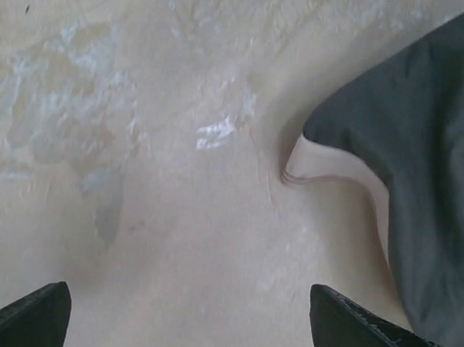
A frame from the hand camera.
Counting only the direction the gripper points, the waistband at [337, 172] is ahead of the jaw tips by 101 mm.
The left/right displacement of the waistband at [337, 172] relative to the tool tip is 80 mm to the right.
